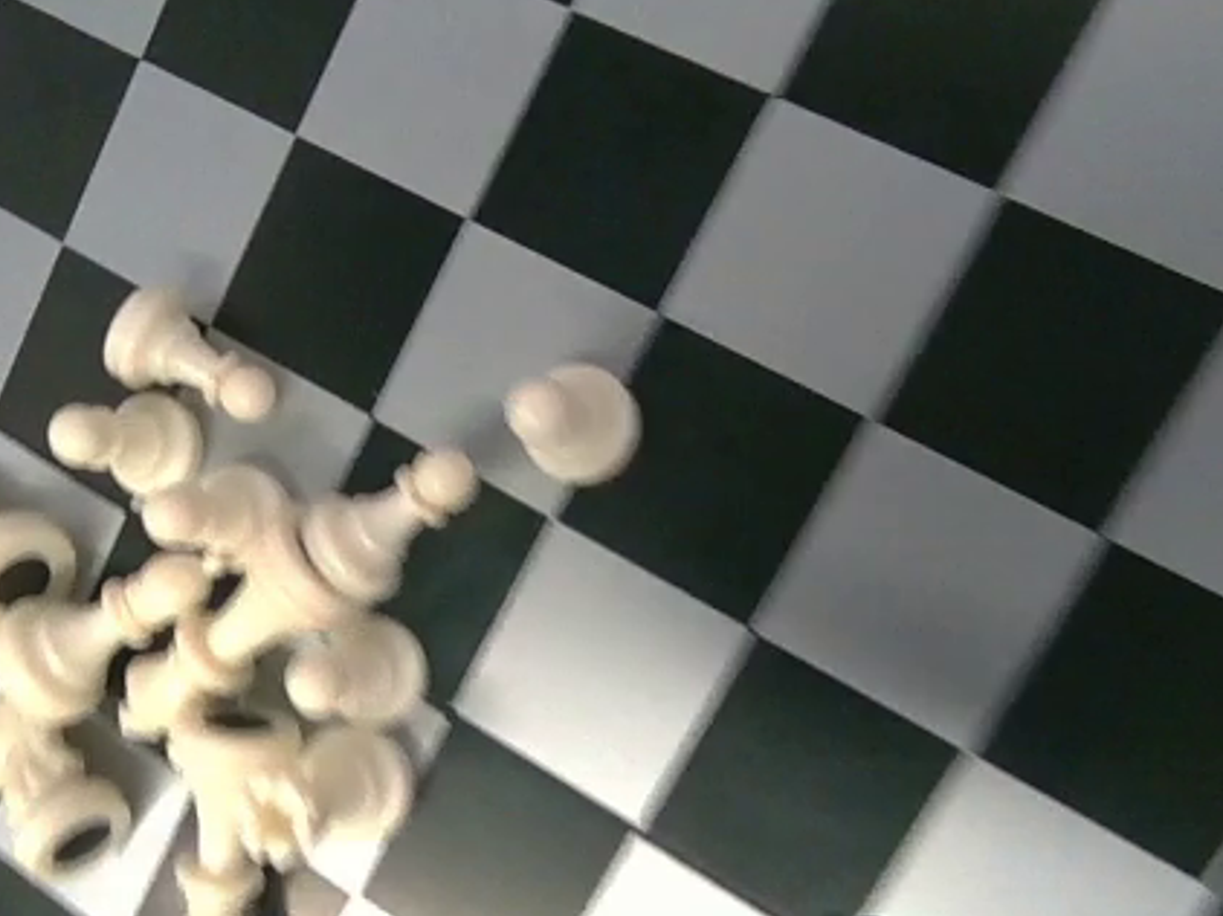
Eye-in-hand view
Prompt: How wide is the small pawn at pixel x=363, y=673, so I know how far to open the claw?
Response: 0.8 inches

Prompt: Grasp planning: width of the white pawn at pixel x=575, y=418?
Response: 0.6 inches

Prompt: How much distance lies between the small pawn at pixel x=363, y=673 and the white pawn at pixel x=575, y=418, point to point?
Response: 1.8 inches

